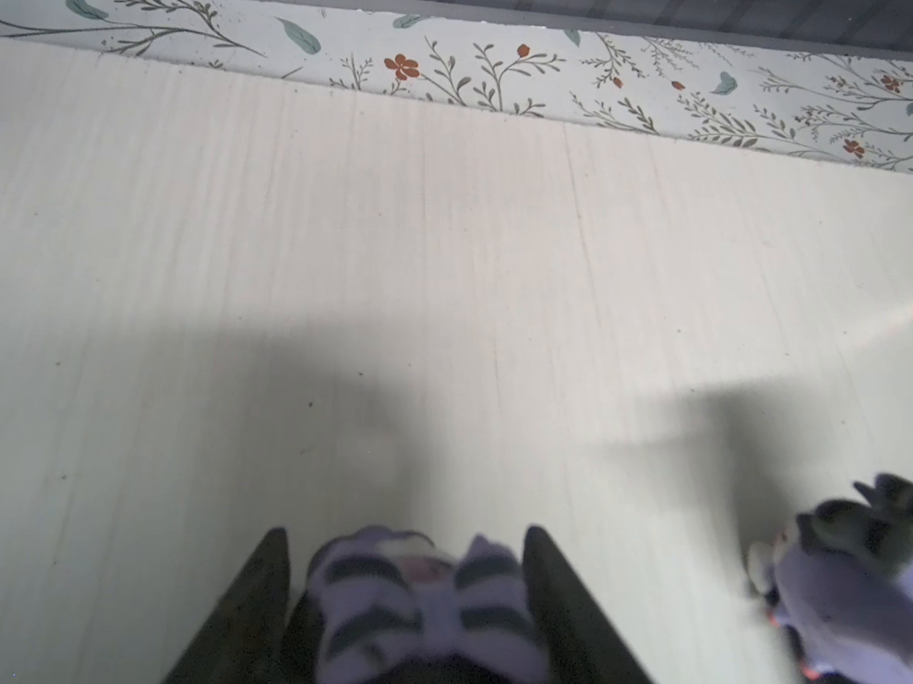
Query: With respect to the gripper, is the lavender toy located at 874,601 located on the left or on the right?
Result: right
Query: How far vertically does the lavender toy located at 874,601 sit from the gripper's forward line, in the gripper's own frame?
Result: down 1.3 cm
